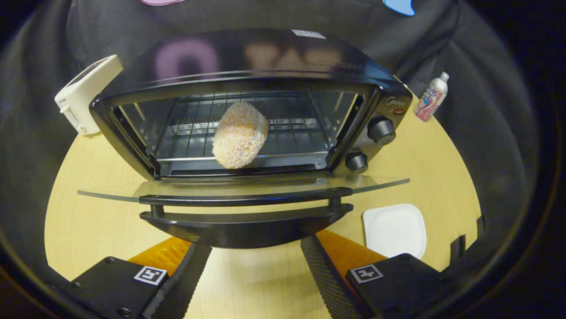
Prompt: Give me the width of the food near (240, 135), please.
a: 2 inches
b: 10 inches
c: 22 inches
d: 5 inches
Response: a: 2 inches

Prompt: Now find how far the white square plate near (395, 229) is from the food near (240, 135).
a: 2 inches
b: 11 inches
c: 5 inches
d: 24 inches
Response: b: 11 inches

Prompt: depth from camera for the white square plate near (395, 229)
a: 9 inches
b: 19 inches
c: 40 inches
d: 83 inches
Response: a: 9 inches

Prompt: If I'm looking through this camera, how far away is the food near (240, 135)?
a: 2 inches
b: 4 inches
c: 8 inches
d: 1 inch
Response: c: 8 inches

